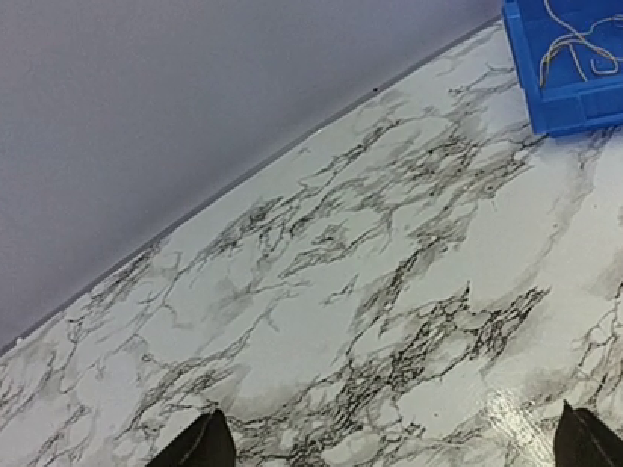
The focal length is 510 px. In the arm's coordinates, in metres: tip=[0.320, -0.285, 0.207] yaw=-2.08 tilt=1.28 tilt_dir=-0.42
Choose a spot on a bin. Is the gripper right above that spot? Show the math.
Bin: at (622, 100)
Spot straight below the gripper: below the picture
Gap right in the picture ~ 0.140 m
Gap up in the picture ~ 0.277 m
Picture right, in the arm's axes = (cos(yaw), sin(yaw)) = (cos(-2.08), sin(-2.08)) = (-0.487, -0.873)
Picture up, in the arm's axes = (-sin(yaw), cos(yaw)) = (0.873, -0.487)
Move = gap right * picture right + gap up * picture up = 0.140 * (-0.487, -0.873) + 0.277 * (0.873, -0.487) = (0.174, -0.257) m
New position = tip + move = (0.320, -0.285) + (0.174, -0.257) = (0.494, -0.542) m
Distance to move = sqrt(0.174**2 + (-0.257)**2) = 0.310 m
Lined up (within 0.02 m)? 0.310 >= 0.02, so no
